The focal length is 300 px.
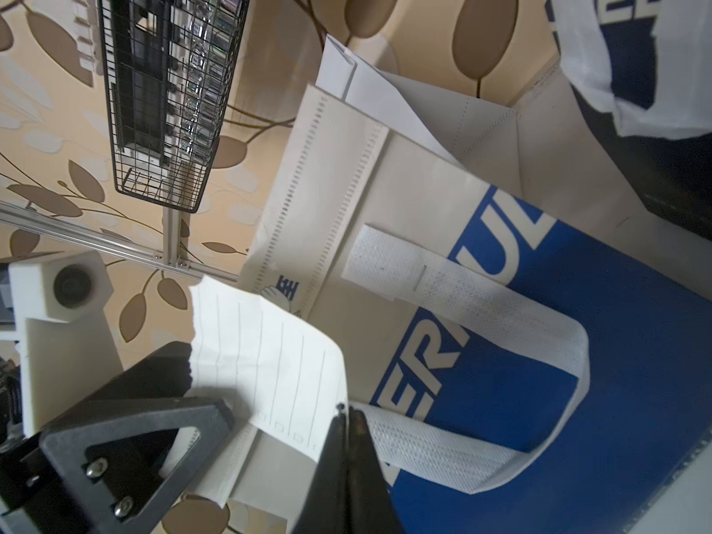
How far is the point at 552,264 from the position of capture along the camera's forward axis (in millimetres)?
133

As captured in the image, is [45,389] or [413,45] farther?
[413,45]

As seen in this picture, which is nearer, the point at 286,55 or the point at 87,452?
the point at 87,452

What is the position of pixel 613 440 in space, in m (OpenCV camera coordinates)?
(0.139, 0.088, 0.169)

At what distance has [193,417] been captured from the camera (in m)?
0.144

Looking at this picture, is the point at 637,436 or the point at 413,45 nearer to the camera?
the point at 637,436

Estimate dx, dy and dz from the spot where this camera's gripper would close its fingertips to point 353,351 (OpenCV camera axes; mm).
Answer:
(2, -11, 48)

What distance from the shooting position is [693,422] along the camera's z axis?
17.2cm

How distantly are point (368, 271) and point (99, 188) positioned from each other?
0.752m

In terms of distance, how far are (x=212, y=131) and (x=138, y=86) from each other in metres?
0.070

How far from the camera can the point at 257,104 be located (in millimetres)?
441

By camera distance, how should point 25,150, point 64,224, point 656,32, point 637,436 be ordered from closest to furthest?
point 656,32 < point 637,436 < point 25,150 < point 64,224

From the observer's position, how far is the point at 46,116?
0.480 metres

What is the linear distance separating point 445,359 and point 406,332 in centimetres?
2.4

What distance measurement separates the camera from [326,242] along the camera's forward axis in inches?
4.93

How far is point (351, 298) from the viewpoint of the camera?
136 millimetres

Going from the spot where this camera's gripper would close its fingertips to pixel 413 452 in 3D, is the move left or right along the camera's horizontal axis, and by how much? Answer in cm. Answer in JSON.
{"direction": "right", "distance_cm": 3.2}

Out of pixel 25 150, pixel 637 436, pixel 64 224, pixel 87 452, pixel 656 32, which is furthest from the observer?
pixel 64 224

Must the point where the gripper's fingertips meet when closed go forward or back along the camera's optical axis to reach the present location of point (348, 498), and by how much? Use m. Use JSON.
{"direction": "back", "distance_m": 0.029}

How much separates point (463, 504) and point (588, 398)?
85 mm

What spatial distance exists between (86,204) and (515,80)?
87.4 centimetres

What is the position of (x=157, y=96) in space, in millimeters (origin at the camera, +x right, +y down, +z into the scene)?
(-190, -152, 274)

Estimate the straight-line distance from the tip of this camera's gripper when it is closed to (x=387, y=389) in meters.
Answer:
0.059

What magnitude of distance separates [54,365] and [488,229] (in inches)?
9.21

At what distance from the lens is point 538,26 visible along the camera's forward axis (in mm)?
366

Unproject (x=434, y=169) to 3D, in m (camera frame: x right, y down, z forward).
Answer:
(0.031, -0.037, 0.121)

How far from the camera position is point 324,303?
0.442 ft
